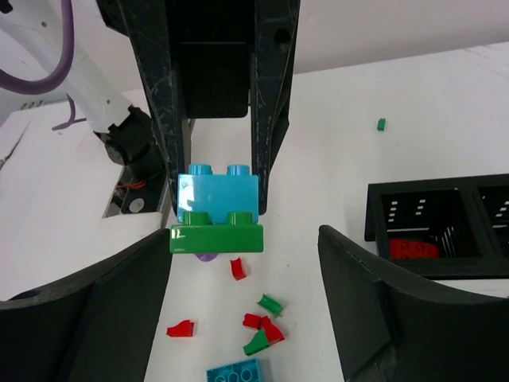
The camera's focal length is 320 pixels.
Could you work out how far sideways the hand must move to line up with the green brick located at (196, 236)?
left by 15 millimeters

